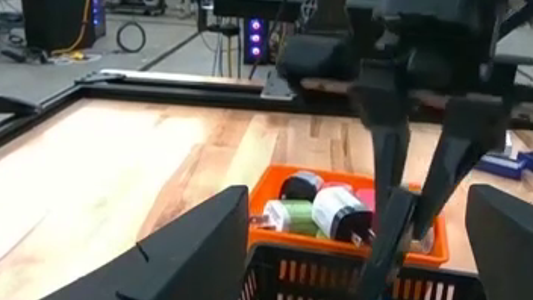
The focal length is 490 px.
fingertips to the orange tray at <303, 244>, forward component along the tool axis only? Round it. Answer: Something like 18 centimeters.
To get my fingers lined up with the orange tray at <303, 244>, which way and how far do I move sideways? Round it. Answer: Approximately 2 centimeters to the left.
